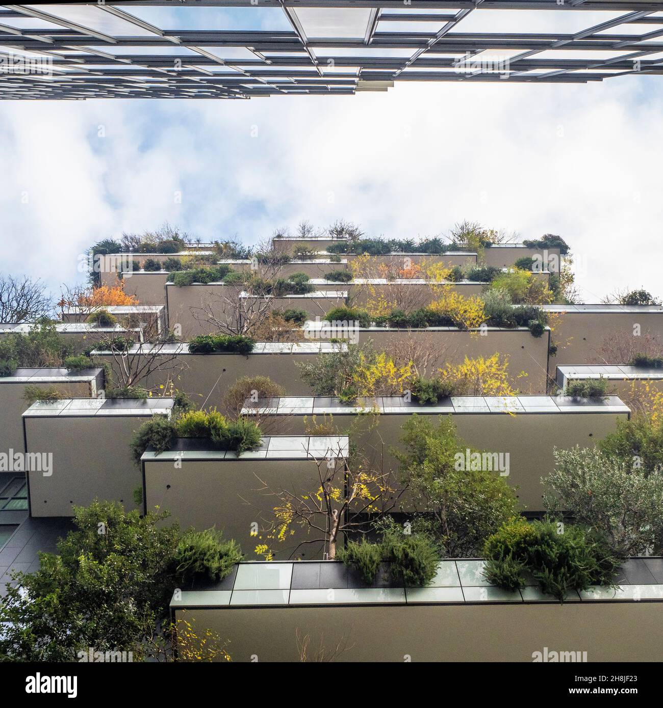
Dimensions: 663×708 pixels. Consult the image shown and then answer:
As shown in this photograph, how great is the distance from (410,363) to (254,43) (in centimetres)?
1079

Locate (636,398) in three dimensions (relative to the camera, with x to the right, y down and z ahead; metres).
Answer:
(9.11, 1.33, 17.36)

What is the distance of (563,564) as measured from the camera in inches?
380

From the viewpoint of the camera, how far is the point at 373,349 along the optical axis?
1905 cm

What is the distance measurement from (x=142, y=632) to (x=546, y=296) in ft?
71.9

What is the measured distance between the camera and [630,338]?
23031 mm

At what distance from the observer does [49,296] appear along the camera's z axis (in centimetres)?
3662

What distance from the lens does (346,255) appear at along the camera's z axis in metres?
35.8

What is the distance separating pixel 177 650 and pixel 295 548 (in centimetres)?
371

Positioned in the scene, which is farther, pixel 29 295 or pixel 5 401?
pixel 29 295

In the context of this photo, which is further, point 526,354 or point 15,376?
point 526,354

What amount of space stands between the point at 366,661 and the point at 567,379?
419 inches

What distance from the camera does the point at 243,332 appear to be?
2347 cm

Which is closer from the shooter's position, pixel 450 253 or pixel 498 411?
pixel 498 411

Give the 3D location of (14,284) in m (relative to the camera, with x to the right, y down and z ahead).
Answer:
(-19.17, -4.20, 35.06)

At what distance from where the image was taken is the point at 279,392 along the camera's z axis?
16.5 m

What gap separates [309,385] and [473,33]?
36.3 ft

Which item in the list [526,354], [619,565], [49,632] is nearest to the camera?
[49,632]

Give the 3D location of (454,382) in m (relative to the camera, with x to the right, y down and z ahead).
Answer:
(3.52, 0.81, 16.66)

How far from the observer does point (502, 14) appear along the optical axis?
23.0 feet

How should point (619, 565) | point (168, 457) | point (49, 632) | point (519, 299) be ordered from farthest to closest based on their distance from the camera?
point (519, 299) → point (168, 457) → point (619, 565) → point (49, 632)

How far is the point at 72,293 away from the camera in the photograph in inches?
1125

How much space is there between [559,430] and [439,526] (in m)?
5.13
